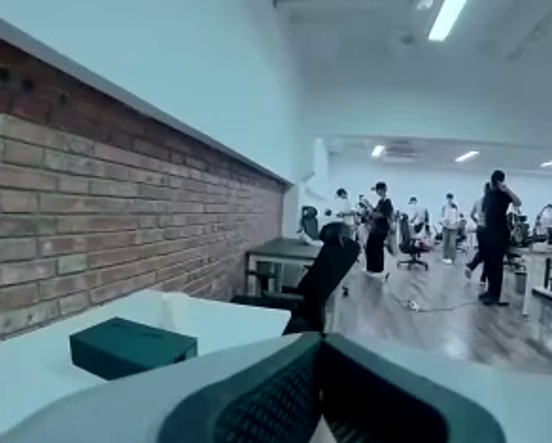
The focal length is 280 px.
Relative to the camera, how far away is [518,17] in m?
2.03

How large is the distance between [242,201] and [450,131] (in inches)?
106.77

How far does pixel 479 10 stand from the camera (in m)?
2.14

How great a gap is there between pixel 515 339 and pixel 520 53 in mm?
3595

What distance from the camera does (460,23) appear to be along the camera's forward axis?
2.43m

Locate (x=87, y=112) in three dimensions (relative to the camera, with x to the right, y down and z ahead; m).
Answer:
(-0.589, -0.323, 0.779)

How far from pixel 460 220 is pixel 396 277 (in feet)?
5.18

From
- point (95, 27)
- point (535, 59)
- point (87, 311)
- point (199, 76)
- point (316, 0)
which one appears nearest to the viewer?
point (95, 27)

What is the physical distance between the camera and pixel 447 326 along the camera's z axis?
253.2 cm

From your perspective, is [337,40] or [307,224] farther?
[307,224]

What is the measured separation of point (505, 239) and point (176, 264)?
355.2cm

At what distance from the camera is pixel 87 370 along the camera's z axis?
1.746 ft

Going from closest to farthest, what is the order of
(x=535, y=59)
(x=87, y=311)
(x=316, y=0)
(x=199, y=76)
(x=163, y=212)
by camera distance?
(x=87, y=311)
(x=199, y=76)
(x=163, y=212)
(x=316, y=0)
(x=535, y=59)

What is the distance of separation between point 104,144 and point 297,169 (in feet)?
9.37

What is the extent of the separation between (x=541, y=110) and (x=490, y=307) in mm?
2759

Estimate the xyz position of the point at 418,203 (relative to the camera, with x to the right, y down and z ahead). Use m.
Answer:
(2.506, -0.297, 4.621)

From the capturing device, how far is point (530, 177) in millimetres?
4072

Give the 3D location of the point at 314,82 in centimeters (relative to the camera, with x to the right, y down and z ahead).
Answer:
(46.3, -175.7, 332.3)

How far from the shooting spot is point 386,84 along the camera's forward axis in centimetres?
312.4

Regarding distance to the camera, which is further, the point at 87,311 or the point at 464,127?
the point at 464,127

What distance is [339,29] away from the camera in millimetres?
2644

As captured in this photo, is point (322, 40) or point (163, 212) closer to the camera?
point (163, 212)

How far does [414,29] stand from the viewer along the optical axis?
7.529ft
